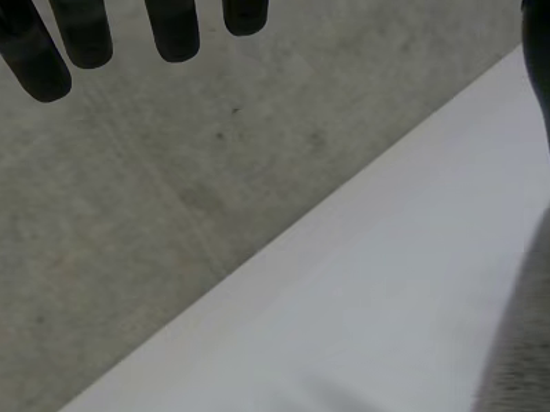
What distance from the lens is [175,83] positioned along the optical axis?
679mm

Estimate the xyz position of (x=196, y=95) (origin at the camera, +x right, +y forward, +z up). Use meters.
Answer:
(-0.099, 0.689, 0.139)

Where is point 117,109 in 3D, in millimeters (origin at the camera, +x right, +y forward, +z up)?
(-189, 652, 116)

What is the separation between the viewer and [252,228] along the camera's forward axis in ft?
2.36

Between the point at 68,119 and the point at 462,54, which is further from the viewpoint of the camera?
the point at 462,54

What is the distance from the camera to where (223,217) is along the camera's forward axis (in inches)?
27.66

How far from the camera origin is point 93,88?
64.1cm

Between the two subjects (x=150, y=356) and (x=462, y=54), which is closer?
(x=150, y=356)

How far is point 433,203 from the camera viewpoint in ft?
1.79

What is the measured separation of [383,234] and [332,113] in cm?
27.5

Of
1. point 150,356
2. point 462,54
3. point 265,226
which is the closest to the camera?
point 150,356

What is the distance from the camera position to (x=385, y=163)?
2.426ft

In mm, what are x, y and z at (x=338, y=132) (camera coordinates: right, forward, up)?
(88, 767, 101)

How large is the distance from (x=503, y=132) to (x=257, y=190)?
1.000ft

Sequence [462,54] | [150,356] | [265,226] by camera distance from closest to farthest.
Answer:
1. [150,356]
2. [265,226]
3. [462,54]

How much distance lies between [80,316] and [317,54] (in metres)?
0.46

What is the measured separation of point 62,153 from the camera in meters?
0.63

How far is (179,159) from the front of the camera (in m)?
0.68

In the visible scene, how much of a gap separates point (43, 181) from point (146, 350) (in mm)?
232

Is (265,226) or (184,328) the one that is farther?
(265,226)

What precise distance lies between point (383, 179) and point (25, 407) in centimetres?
51.0

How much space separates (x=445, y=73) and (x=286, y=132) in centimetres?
28.3

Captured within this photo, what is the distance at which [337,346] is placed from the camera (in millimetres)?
406
